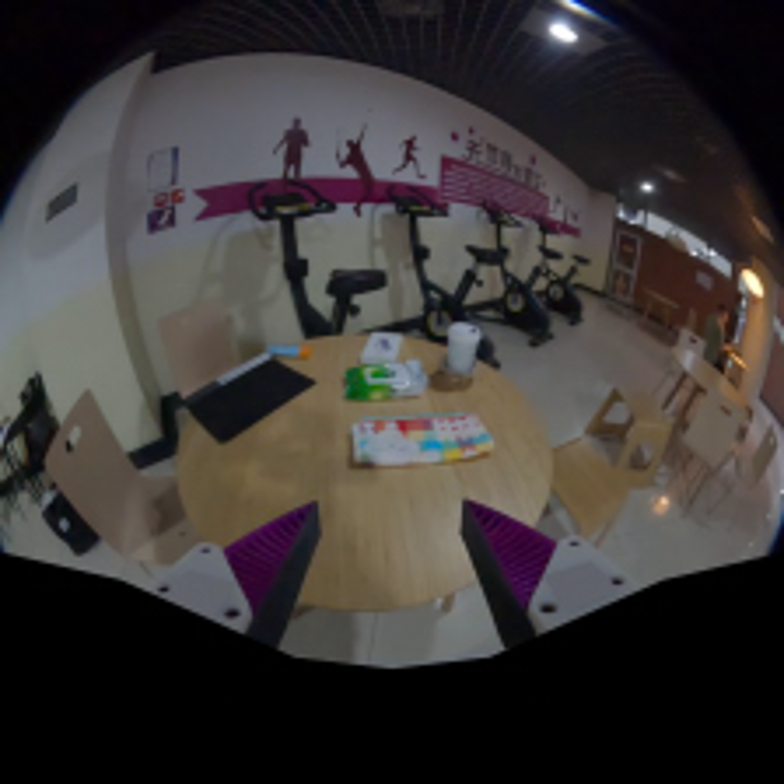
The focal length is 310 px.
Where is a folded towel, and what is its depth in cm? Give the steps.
Pixel: (421, 442)
Edge pixels: (351, 439), (491, 439)
Apparent size = 491 - 351 = 140 px
Real size ≈ 30.0 cm
Distance from the camera = focal length · real size / apparent size = 310 · 30.0 / 140 = 66.4 cm
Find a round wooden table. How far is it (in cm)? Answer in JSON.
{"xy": [299, 491], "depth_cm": 52.7}
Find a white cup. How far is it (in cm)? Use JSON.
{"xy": [463, 348], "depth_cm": 79.5}
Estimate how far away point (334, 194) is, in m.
1.970
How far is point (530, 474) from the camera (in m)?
0.580
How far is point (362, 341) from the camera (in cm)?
106.5
